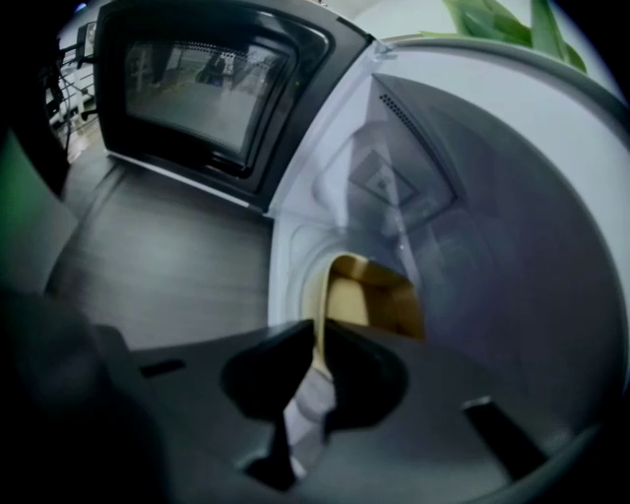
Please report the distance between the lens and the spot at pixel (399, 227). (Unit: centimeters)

about 29.9 cm

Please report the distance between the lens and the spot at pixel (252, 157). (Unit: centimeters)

about 15.8 cm

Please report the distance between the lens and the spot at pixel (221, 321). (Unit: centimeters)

about 13.4 cm

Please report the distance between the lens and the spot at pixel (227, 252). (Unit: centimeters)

about 17.0 cm

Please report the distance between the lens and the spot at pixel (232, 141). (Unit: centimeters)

about 14.2 cm

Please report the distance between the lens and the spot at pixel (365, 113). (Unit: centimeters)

about 10.0 cm

